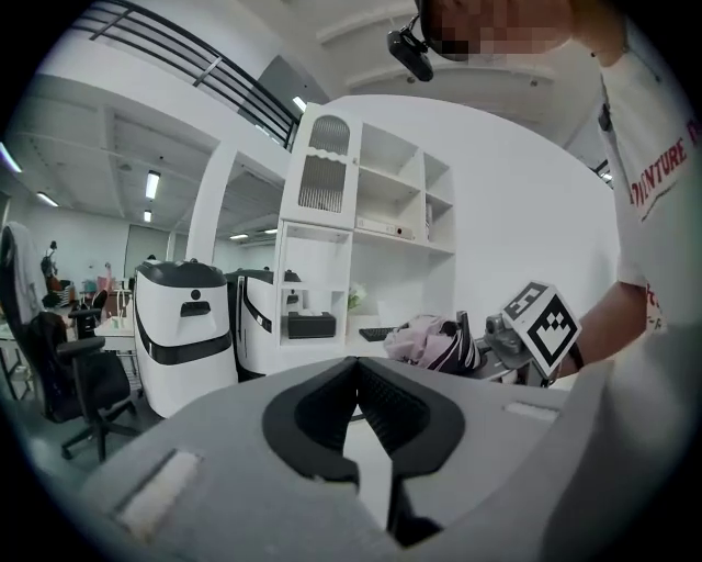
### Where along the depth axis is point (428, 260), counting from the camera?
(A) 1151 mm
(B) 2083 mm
(A) 1151 mm

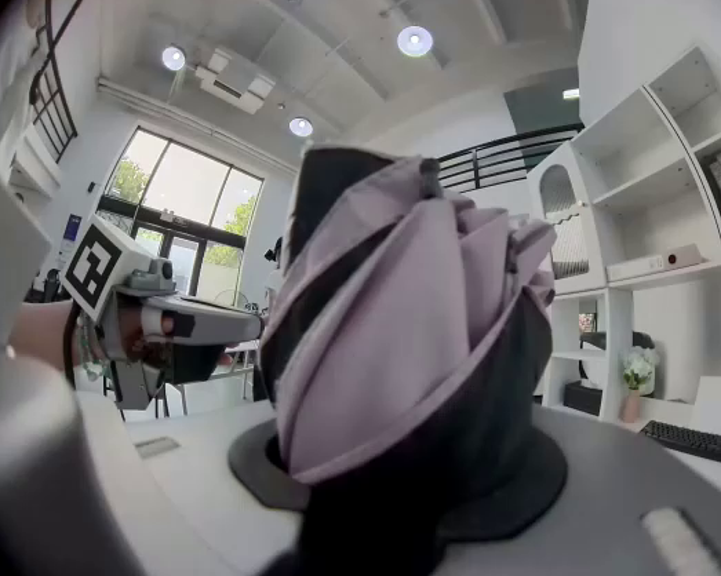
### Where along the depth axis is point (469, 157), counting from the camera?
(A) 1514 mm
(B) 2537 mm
(B) 2537 mm

